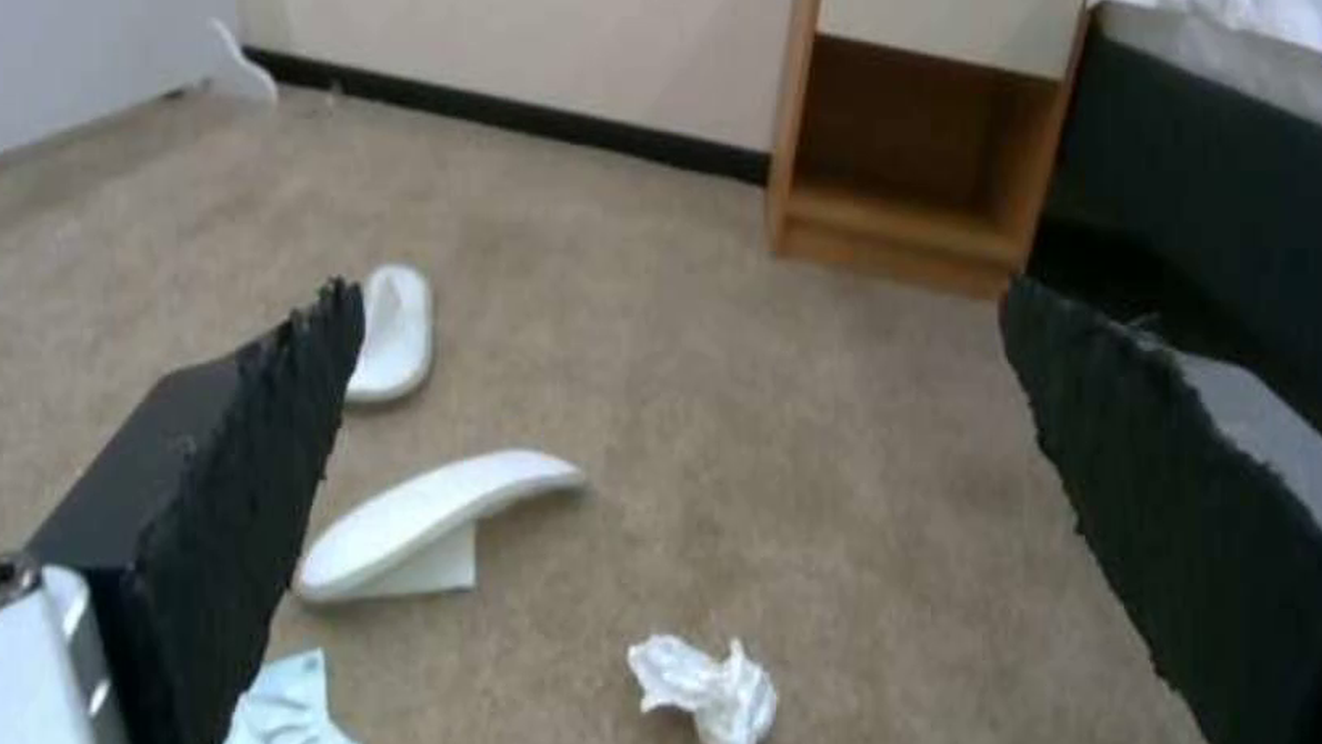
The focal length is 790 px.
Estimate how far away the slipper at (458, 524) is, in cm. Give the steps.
Actual size ≈ 24.7 cm
Edges: (301, 598), (578, 469)
Size in pixels = sqrt((578 - 301)^2 + (598 - 469)^2) = 306 px
Depth = focal length * actual size / size in pixels = 790 * 24.7 / 306 = 63.8 cm
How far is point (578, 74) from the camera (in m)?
1.586
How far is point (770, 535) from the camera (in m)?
0.746
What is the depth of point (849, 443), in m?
0.891
